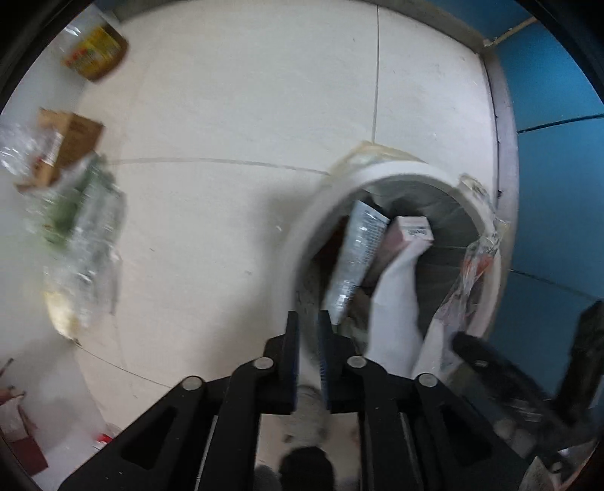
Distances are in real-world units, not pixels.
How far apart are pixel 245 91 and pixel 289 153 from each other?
17.7cm

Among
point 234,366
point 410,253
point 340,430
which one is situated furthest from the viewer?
point 340,430

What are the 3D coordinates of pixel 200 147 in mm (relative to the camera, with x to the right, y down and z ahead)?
(-211, -221, 399)

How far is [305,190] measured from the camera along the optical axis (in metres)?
0.43

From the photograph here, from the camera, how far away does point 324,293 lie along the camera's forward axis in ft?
0.94

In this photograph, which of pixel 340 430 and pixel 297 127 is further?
pixel 340 430

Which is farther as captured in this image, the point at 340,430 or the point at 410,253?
the point at 340,430

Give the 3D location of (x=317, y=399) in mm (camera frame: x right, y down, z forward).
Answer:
(31, 345, 484)

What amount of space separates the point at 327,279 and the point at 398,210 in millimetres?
124

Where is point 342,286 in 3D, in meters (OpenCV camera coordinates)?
(0.046, 0.037, 0.279)

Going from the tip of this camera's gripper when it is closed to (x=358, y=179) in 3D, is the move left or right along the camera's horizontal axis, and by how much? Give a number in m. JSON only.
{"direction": "right", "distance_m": 0.047}

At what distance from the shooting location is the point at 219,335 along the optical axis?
46.9 cm

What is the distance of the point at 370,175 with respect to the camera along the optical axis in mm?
192

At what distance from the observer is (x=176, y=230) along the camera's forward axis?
425 millimetres

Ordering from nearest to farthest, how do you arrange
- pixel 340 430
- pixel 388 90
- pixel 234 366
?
1. pixel 388 90
2. pixel 234 366
3. pixel 340 430

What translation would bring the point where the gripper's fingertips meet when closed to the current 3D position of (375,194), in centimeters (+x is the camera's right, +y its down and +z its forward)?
(7.4, -10.0, 10.2)

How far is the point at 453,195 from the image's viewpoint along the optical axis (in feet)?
0.64

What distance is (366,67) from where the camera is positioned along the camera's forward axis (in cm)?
38.5

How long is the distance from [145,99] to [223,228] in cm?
39.6

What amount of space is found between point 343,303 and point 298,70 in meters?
0.47

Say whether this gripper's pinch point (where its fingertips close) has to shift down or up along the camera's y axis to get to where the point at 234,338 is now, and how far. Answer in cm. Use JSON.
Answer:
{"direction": "down", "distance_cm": 14.8}

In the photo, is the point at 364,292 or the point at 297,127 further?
the point at 297,127

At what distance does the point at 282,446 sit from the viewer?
48.4 cm

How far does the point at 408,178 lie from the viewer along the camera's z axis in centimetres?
20.2

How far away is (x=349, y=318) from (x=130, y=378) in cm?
68.5

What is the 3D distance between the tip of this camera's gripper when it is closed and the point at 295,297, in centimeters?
8.1

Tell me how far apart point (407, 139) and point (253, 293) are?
462 millimetres
